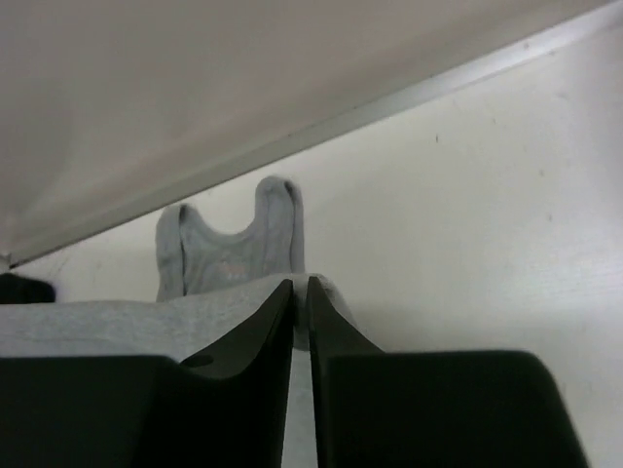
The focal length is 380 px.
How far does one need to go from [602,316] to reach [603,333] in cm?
1.1

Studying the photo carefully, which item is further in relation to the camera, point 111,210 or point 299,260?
point 111,210

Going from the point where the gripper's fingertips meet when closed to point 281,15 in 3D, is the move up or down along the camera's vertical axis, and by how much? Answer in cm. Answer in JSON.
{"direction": "up", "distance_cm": 16.1}

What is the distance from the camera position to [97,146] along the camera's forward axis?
0.367 meters

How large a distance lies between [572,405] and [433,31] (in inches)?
10.37

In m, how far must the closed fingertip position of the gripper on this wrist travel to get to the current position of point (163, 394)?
0.117

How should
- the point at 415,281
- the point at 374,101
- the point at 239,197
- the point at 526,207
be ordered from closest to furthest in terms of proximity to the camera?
the point at 526,207 < the point at 415,281 < the point at 374,101 < the point at 239,197

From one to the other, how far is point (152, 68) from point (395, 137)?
19.6 centimetres

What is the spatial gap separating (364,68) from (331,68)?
0.088 ft

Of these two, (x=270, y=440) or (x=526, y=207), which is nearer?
(x=270, y=440)

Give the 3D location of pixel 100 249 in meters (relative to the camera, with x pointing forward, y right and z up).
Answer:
(0.519, -0.290, -0.016)

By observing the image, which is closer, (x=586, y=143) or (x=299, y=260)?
(x=586, y=143)

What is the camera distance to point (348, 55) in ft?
0.936

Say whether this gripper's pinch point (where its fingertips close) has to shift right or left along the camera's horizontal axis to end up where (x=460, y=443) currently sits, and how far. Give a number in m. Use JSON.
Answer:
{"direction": "right", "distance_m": 0.016}

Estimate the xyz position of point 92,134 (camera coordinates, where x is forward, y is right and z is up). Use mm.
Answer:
(345, -200, 94)

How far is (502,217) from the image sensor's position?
0.889 ft

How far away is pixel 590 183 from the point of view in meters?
0.247

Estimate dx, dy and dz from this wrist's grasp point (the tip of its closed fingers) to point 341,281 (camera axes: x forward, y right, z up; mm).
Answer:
(178, 29, -18)

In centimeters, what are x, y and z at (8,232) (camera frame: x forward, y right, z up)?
(57.1, -46.0, 0.8)

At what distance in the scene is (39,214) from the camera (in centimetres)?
51.1

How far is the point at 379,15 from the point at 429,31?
44mm

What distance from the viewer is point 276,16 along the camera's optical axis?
0.243m

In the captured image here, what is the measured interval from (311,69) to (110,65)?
145 mm

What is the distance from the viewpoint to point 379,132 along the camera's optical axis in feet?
1.094

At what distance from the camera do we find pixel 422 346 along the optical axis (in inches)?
11.15

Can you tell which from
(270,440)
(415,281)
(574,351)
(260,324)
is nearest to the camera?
(270,440)

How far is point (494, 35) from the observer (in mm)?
280
